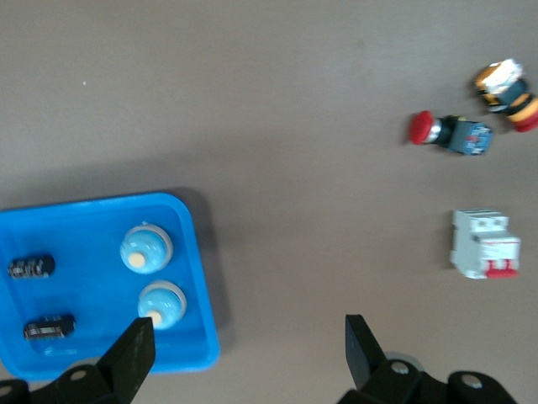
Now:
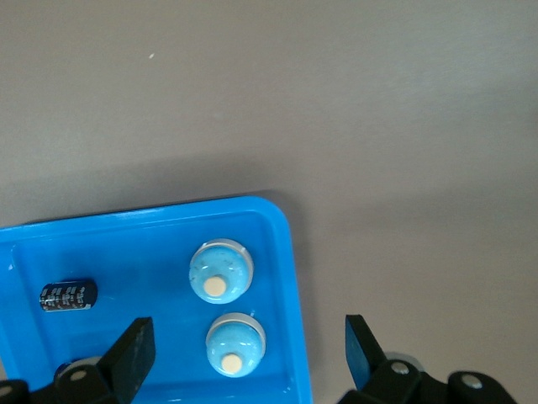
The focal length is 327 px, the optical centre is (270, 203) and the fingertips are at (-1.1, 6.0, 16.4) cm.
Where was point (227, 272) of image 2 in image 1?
[146, 250]
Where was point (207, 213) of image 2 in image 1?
[132, 205]
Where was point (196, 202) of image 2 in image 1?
[122, 197]
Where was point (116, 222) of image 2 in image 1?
[65, 211]
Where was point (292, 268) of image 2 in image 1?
[196, 249]
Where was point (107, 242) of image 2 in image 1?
[60, 226]
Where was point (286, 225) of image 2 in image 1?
[189, 216]
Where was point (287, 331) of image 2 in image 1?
[197, 294]
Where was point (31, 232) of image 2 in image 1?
[1, 218]
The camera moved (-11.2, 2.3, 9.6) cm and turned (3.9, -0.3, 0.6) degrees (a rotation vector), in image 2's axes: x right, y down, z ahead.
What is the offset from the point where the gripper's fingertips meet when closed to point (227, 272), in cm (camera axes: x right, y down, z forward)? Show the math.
In image 1: (146, 250)
Lens distortion: small
With the camera's turn undone = (146, 250) rotated by (-3.9, 0.3, -0.6) degrees = (147, 274)
Parallax in x = 147 - 227 = -80 px
Pixels from centre = 147 - 270 = -123 px
Depth = (focal length * move right - pixels from centre * move ahead) / parallax = (327 * (-11.2) - (-123) * 9.6) / (-80) = (-3662.4 - (-1180.8)) / (-80) = -2481.6 / (-80) = 31.0 cm
Right of the camera = (x - centre x) * depth / focal length = (227 - 270) * 31.0 / 327 = -4.1 cm
Down from the camera = (y - centre y) * depth / focal length = (272 - 203) * 31.0 / 327 = 6.5 cm
Offset = (right, down, depth) - fingertips = (-4.1, 6.5, 31.0) - (-1.1, 6.0, 16.4) = (-3.0, 0.5, 14.6) cm
Between the fingers? no
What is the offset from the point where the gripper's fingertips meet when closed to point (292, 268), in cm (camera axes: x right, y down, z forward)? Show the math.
In image 1: (196, 249)
Lens distortion: small
With the camera's turn undone = (196, 249) rotated by (-3.9, 0.3, -0.6) degrees = (198, 273)
Parallax in x = 198 - 292 = -94 px
Pixels from centre = 198 - 270 = -72 px
Depth = (focal length * move right - pixels from centre * move ahead) / parallax = (327 * (-11.2) - (-72) * 9.6) / (-94) = (-3662.4 - (-691.2)) / (-94) = -2971.2 / (-94) = 31.6 cm
Right of the camera = (x - centre x) * depth / focal length = (292 - 270) * 31.6 / 327 = 2.1 cm
Down from the camera = (y - centre y) * depth / focal length = (268 - 203) * 31.6 / 327 = 6.3 cm
Offset = (right, down, depth) - fingertips = (2.1, 6.3, 31.6) - (-1.1, 6.0, 16.4) = (3.2, 0.3, 15.2) cm
Between the fingers? no
